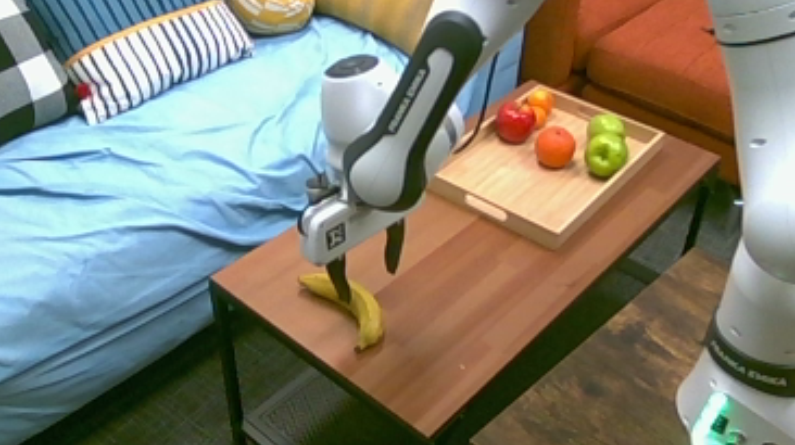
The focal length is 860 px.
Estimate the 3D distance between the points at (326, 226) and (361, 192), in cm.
13.9
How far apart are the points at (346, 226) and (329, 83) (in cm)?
19.9
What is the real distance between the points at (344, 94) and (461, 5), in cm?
21.7
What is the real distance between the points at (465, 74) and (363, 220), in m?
0.327
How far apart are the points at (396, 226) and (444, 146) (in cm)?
23.7
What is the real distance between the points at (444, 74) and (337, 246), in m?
0.334
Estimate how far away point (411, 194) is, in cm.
95.7
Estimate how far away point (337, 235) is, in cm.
111.6
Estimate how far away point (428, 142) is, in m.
0.923
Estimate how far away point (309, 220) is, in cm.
109.0
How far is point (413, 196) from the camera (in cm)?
96.1
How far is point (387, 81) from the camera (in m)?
1.025
